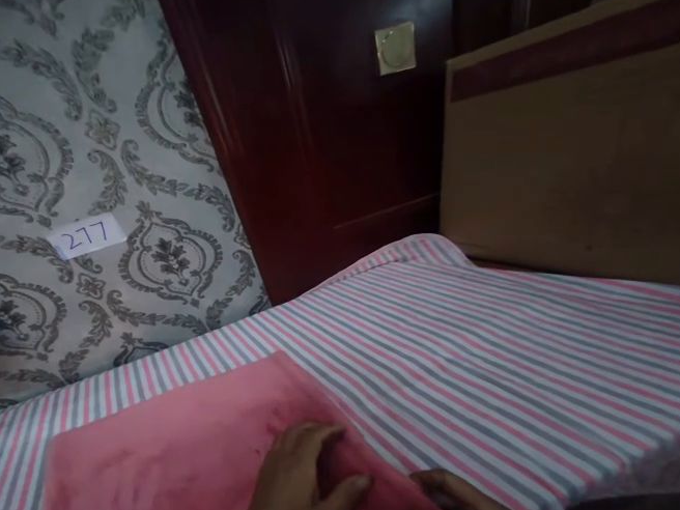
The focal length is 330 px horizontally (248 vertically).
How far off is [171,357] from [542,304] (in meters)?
0.664

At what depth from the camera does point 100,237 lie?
51.9 cm

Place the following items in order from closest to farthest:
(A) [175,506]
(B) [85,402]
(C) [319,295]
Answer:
(A) [175,506]
(B) [85,402]
(C) [319,295]

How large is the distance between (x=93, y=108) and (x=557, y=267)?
0.922 metres

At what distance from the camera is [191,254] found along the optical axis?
64.6 centimetres

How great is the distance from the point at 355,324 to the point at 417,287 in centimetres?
19.7

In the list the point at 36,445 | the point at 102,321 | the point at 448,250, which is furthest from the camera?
the point at 448,250

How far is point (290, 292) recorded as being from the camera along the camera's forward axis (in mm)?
845

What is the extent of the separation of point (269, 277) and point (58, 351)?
0.516 m

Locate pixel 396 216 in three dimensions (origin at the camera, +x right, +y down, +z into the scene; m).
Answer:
(0.141, -0.135, 1.084)

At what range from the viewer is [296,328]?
0.673m

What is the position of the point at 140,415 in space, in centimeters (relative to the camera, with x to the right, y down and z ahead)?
(-24.5, 27.5, 35.2)

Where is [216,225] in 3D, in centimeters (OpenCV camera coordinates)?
(-24.1, -8.6, 66.8)

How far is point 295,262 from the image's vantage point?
83.0 cm

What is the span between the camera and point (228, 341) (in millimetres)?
625

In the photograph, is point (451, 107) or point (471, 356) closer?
point (471, 356)

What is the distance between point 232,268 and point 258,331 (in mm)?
194

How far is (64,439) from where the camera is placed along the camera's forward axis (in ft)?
1.003

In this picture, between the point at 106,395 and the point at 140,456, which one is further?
the point at 106,395

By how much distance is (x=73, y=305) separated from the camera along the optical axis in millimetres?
514

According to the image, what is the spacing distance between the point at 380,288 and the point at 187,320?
440 mm

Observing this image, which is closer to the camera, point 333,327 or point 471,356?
point 471,356

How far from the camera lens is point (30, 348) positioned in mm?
474
